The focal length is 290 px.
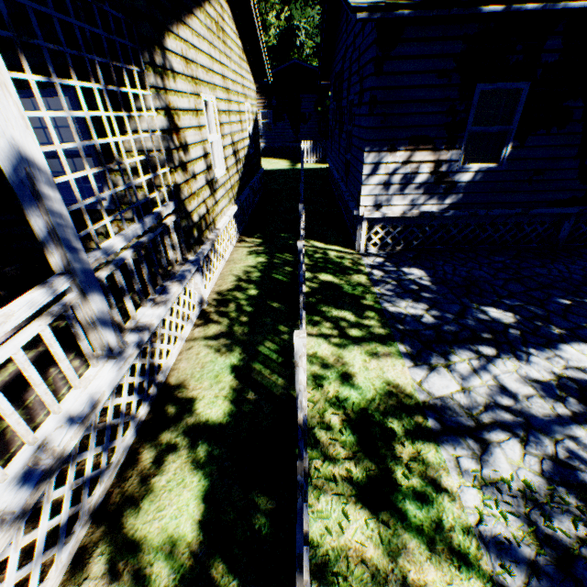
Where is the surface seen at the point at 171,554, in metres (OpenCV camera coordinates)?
(-1.04, 2.23, 2.51)

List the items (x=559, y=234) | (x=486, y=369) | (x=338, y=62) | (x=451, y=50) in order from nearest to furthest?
(x=486, y=369)
(x=451, y=50)
(x=559, y=234)
(x=338, y=62)

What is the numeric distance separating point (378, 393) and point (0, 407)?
144 inches

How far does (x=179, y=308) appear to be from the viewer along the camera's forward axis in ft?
15.7

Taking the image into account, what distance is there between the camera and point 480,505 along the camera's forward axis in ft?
8.98

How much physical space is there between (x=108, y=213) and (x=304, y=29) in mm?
59194

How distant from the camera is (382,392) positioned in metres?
3.89

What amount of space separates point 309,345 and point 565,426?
3.25m

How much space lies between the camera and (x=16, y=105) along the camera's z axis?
2012 mm

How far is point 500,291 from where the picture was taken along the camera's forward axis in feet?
19.4

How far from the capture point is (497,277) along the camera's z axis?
6387mm

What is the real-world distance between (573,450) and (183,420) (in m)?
4.38

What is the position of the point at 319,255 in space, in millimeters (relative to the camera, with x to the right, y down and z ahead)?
(685, -997, 7691)

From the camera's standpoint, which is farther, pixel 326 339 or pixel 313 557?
pixel 326 339

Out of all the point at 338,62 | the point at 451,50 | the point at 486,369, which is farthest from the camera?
the point at 338,62

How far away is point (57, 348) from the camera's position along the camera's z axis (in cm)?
240

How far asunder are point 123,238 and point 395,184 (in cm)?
587

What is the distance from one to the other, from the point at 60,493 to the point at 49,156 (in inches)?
178

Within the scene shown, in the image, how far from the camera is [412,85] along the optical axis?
584 cm

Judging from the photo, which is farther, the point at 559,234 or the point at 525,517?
the point at 559,234

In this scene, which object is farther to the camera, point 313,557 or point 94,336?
point 94,336

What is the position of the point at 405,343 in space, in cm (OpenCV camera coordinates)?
(179, 80, 467)

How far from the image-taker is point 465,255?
7.39 metres
